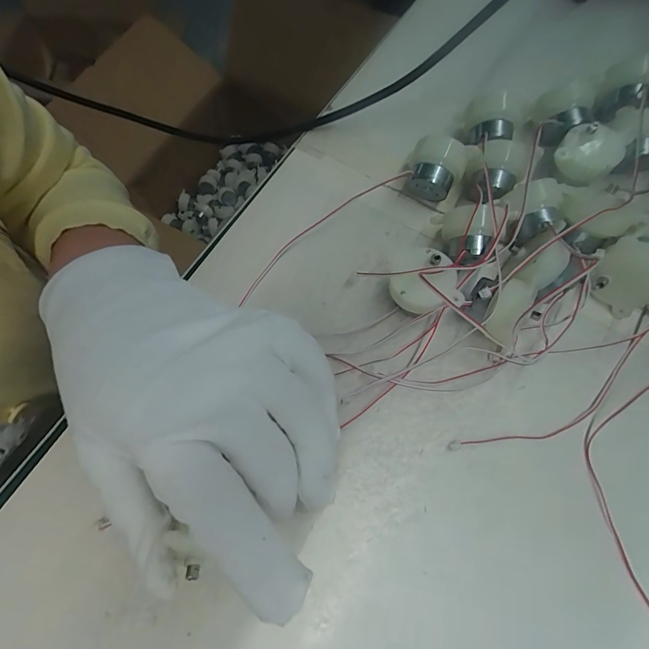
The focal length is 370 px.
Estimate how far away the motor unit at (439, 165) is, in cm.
22.0
